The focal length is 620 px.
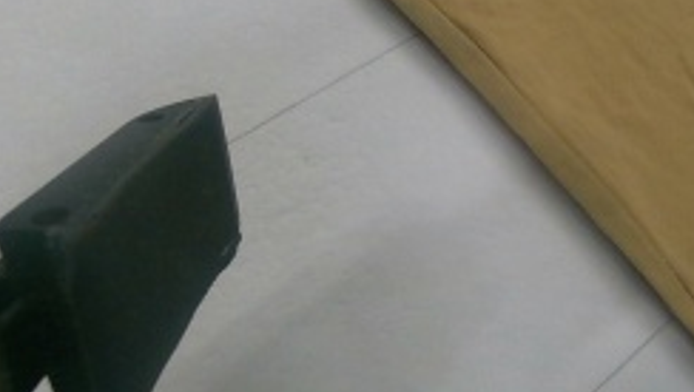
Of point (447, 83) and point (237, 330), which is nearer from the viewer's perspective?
point (237, 330)

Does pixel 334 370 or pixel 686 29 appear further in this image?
pixel 686 29

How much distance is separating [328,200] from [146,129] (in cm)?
6.1

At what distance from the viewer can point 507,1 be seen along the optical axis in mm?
163

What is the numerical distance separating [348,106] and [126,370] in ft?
0.298

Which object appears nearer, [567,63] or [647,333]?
[647,333]

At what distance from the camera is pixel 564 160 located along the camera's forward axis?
14.3 centimetres

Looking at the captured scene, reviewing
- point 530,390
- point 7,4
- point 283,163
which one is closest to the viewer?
point 530,390

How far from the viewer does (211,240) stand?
9.5 centimetres

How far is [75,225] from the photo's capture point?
6.8 cm

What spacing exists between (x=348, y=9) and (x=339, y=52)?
1.4 cm

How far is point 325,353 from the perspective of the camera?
0.128 metres

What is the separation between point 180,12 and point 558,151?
0.337ft

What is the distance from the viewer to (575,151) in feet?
0.473

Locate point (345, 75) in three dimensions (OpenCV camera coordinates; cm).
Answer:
(0.0, -3.0, 15.7)

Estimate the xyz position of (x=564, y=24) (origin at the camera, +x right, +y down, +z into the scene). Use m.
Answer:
(0.059, -0.047, 0.160)

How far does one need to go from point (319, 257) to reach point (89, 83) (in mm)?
71

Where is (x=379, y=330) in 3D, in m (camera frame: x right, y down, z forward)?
(0.007, 0.028, 0.130)

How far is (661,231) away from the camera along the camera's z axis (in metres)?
0.135

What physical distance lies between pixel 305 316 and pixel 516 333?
1.75 inches

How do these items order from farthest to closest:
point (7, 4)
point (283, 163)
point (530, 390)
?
1. point (7, 4)
2. point (283, 163)
3. point (530, 390)

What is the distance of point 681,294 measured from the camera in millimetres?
128

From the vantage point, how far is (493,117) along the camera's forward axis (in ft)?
0.493
